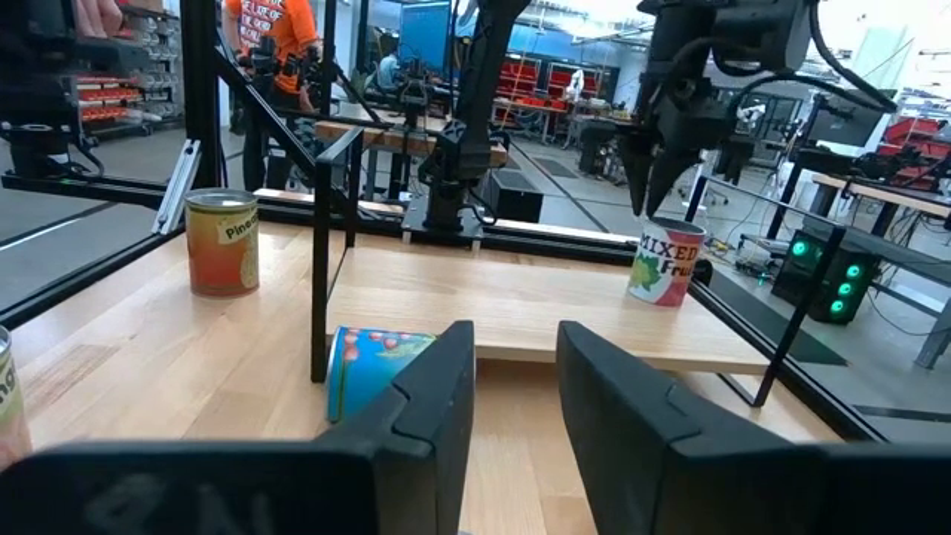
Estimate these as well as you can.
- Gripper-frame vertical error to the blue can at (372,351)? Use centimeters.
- Move the gripper 11.2 centimeters down.
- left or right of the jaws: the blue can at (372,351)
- It's left for the blue can at (372,351).
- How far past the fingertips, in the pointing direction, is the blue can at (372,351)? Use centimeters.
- Approximately 19.4 centimeters.
